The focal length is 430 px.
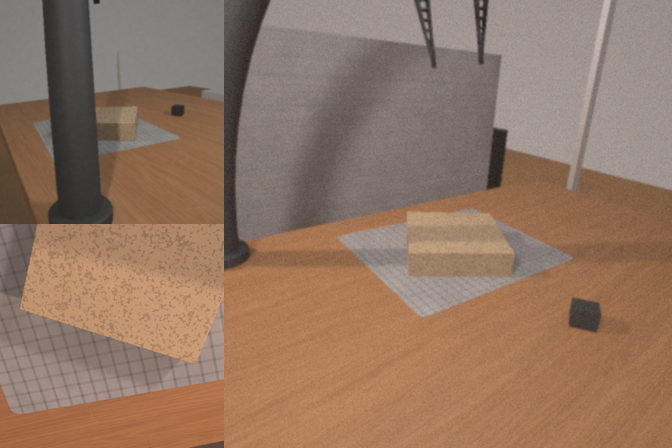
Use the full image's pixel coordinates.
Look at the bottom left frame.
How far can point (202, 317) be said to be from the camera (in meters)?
0.415

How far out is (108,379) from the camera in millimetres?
505

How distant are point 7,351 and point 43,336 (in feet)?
0.162

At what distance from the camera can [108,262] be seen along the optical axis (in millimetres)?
406

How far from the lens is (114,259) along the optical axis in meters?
0.404

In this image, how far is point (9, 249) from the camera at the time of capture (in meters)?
0.461

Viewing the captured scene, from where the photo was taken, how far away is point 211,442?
0.521 m

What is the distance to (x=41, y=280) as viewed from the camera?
420 mm

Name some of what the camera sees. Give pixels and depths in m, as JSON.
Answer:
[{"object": "box", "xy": [136, 271], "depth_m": 0.405}]

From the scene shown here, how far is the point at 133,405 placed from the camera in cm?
51.5

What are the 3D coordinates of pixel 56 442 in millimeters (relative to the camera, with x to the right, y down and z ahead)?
(-71, 136, 547)

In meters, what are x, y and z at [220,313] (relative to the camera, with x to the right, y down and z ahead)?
(0.117, -0.024, 0.460)

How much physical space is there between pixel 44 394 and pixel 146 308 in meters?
0.183
